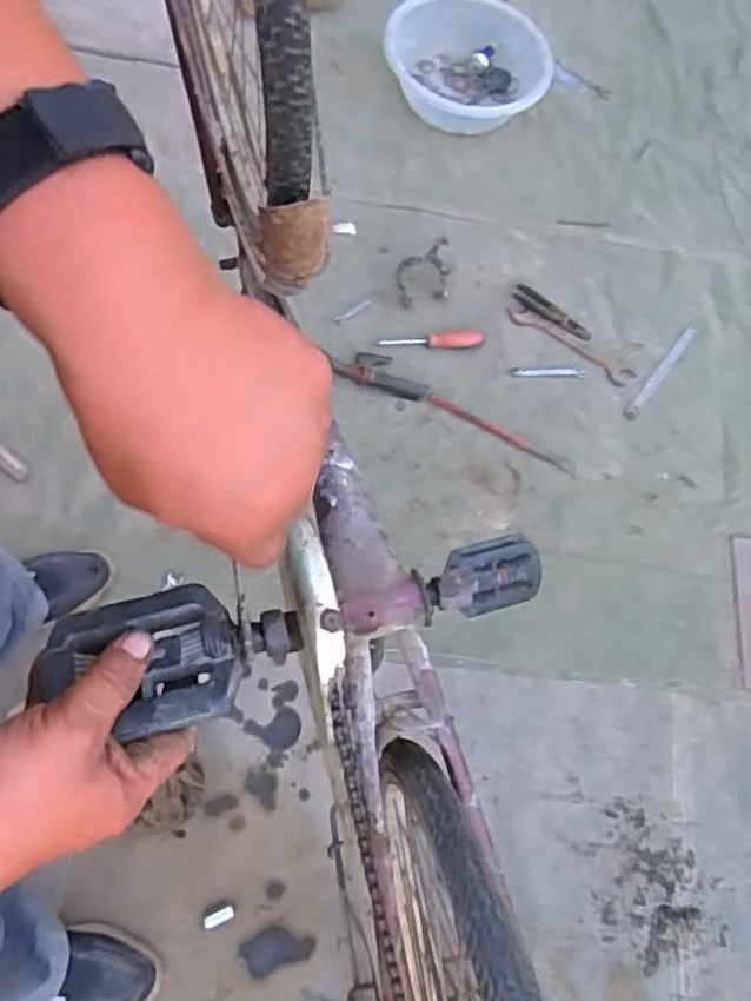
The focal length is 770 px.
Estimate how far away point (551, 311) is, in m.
1.378
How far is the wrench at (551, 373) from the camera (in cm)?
134.7
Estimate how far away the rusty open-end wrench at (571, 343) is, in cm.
137.1
